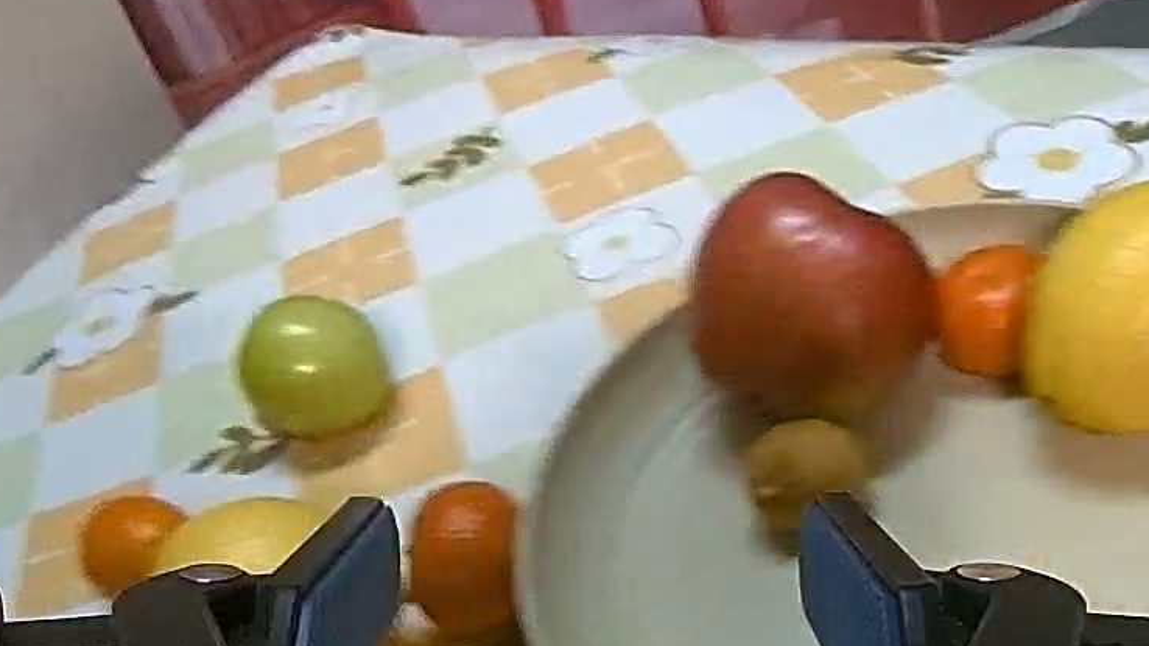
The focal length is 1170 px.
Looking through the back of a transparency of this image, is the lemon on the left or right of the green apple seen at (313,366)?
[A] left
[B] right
A
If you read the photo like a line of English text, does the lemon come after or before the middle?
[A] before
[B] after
B
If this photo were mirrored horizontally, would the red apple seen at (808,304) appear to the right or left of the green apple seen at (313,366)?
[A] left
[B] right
A
